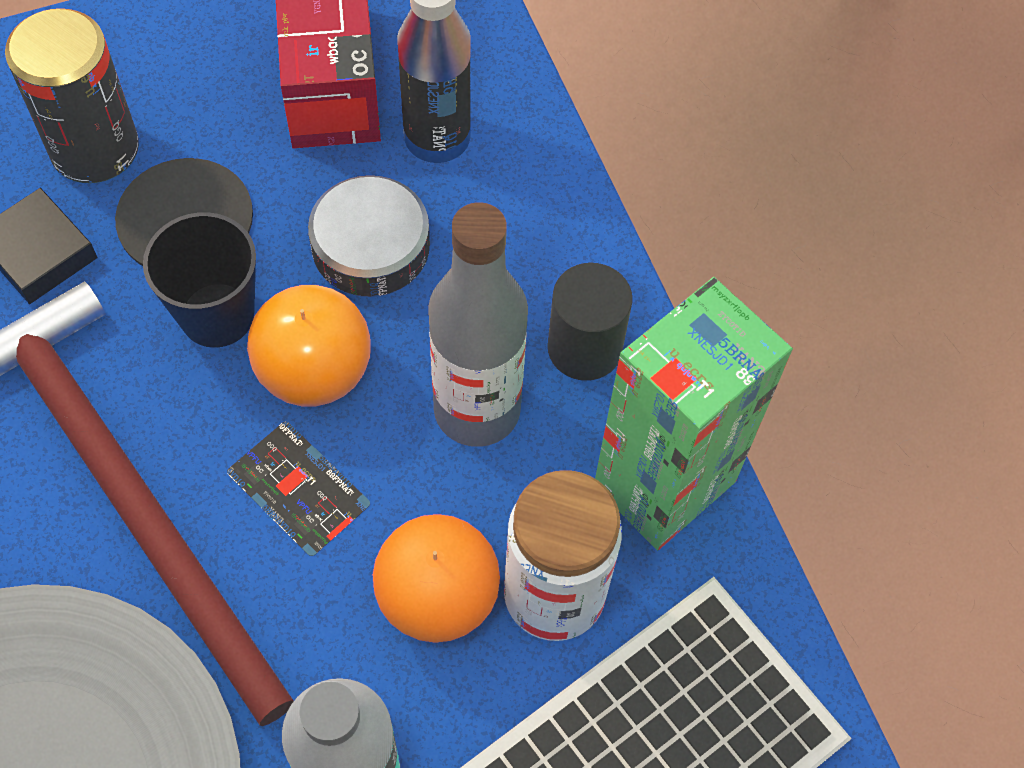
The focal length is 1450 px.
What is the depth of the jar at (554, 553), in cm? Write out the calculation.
Physical size ≈ 6.2 cm
Opposite edges: (507, 544), (614, 566)
Size in the image = sqrt((614 - 507)^2 + (566 - 544)^2) = 109 px
Distance from the camera = focal length * physical size / size in the image = 1450 * 6.2 / 109 = 82.5 cm
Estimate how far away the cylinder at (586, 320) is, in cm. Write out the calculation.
Physical size ≈ 5.1 cm
Opposite edges: (550, 317), (627, 325)
Size in the image = sqrt((627 - 550)^2 + (325 - 317)^2) = 77 px
Distance from the camera = focal length * physical size / size in the image = 1450 * 5.1 / 77 = 96.0 cm
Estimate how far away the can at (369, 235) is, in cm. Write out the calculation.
Physical size ≈ 8.8 cm
Opposite edges: (362, 176), (377, 295)
Size in the image = sqrt((377 - 362)^2 + (295 - 176)^2) = 120 px
Distance from the camera = focal length * physical size / size in the image = 1450 * 8.8 / 120 = 106.3 cm
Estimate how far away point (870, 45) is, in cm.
211.4
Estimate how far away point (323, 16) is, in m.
1.050
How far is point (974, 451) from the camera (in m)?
1.831
